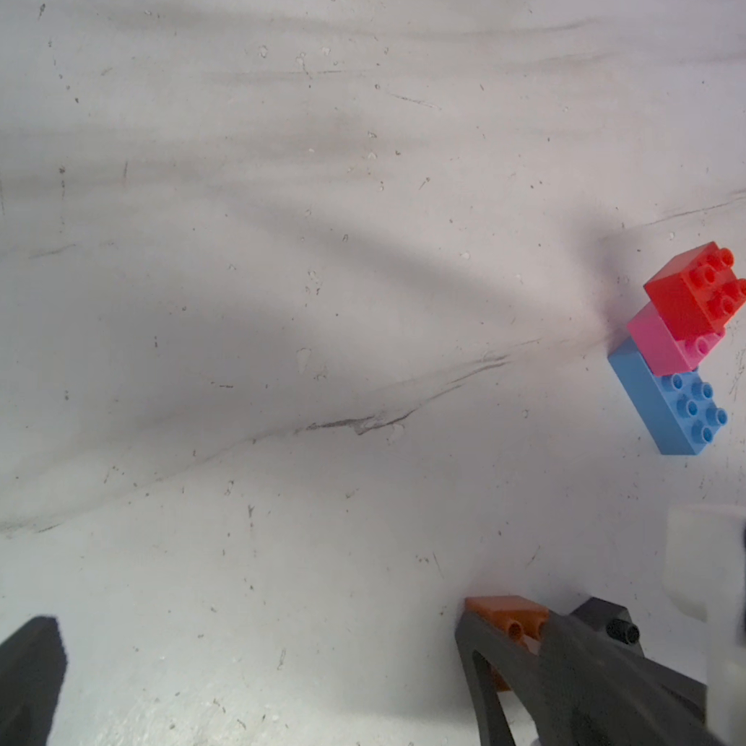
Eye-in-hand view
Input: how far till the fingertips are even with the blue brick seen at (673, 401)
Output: 16.5cm.
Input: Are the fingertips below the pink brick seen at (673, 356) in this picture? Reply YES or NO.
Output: YES.
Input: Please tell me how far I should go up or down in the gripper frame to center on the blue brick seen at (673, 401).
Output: 4.5cm down.
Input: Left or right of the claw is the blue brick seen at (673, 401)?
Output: Right.
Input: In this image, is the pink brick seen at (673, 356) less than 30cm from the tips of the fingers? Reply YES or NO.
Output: YES.
